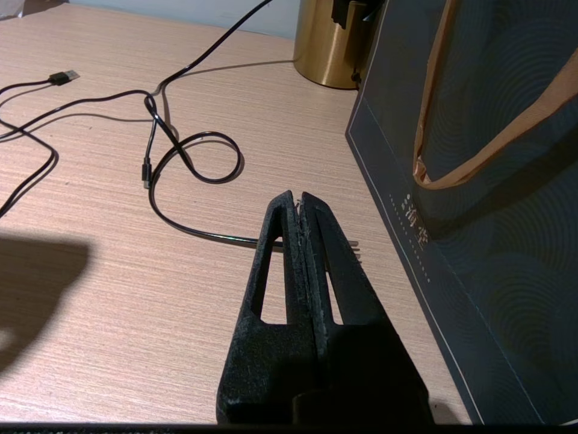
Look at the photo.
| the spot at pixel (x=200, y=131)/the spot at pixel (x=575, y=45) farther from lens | The spot at pixel (x=200, y=131). |
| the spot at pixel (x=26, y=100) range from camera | 40.0 cm. |
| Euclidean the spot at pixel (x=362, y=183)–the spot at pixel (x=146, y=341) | 24.3 cm. |
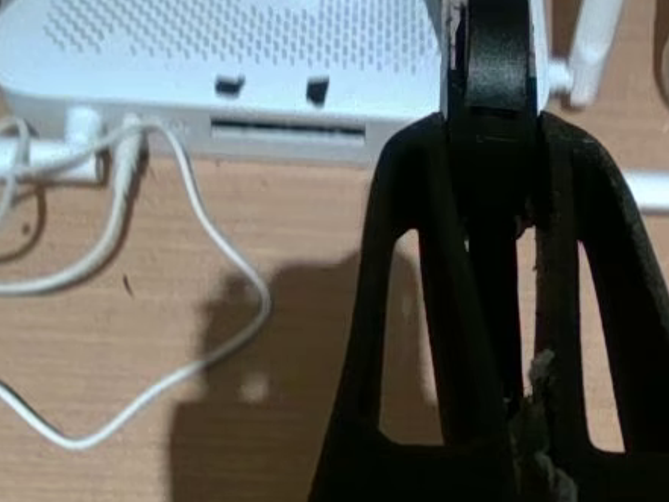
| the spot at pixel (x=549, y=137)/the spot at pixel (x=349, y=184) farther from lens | The spot at pixel (x=349, y=184). |
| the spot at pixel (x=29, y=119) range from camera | 35.5 cm. |
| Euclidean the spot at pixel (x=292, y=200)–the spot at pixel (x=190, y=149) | 4.2 cm. |
